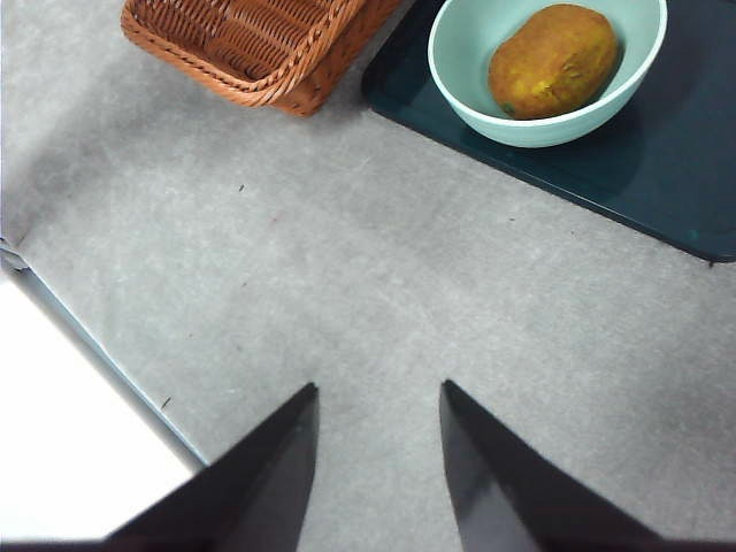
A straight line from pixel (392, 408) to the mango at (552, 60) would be 0.21 meters long.
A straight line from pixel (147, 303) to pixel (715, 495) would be 0.36 meters long.
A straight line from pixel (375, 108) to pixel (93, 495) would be 0.32 meters long.
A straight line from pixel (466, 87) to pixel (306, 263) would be 0.15 meters long.
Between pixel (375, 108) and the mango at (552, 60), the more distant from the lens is pixel (375, 108).
